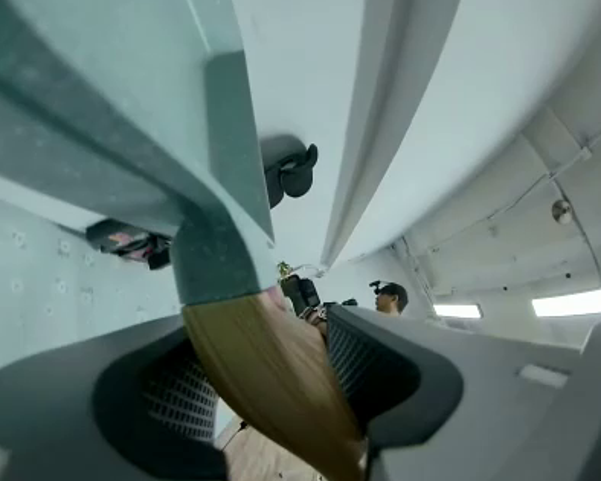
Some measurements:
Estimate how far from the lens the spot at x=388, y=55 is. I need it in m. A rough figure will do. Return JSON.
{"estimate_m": 0.56}
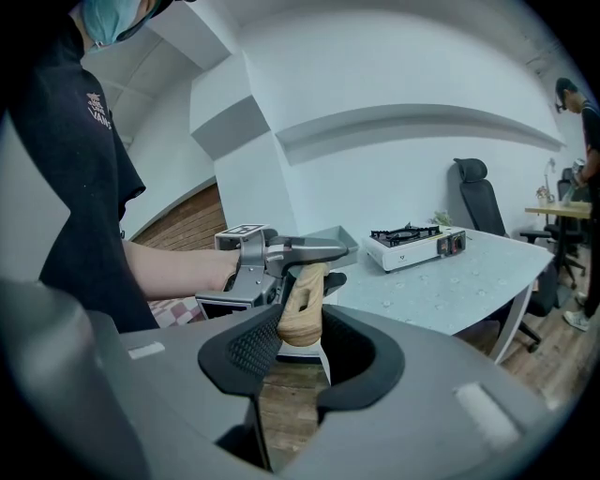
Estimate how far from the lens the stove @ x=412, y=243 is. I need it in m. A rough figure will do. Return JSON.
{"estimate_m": 0.37}
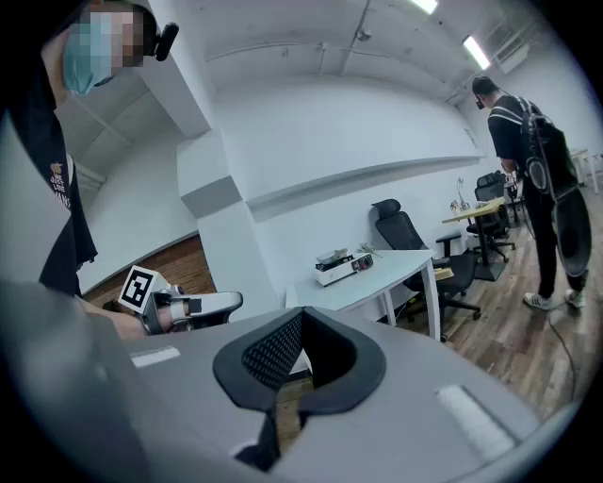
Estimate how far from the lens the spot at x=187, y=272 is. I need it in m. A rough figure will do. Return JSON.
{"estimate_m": 1.05}
